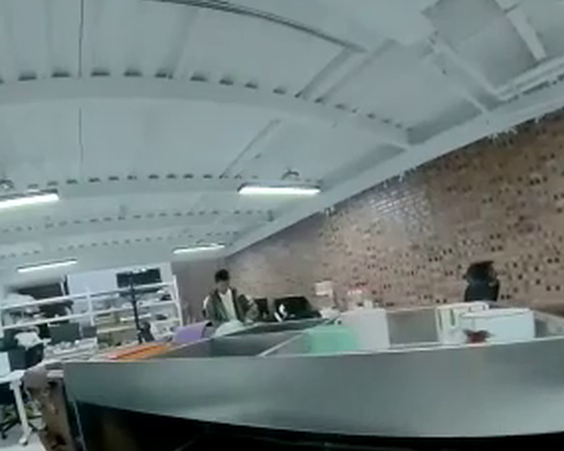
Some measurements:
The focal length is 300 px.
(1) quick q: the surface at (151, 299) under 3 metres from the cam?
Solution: No.
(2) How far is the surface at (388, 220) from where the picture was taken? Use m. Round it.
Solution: 4.0 metres.
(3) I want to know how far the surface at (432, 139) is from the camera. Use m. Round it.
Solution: 3.6 metres.
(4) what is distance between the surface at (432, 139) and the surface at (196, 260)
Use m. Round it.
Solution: 3.6 metres.
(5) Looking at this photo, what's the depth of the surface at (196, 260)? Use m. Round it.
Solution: 4.7 metres.
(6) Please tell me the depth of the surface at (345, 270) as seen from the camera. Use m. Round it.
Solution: 4.4 metres.
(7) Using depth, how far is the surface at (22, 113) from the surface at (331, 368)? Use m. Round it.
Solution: 2.8 metres.
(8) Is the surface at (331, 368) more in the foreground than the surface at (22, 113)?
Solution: Yes.
